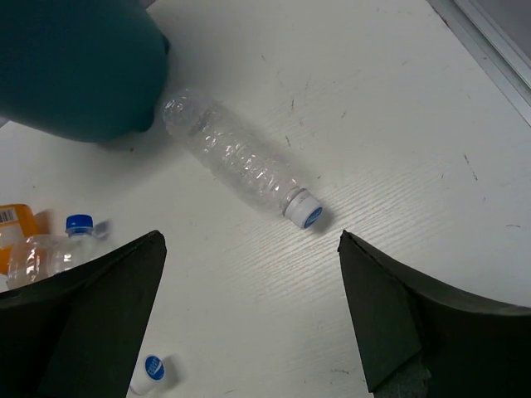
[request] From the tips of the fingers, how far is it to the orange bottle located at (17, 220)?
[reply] 445 millimeters
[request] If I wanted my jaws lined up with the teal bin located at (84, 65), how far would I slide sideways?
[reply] 181 millimeters to the left
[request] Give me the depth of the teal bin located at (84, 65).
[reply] 328 millimeters
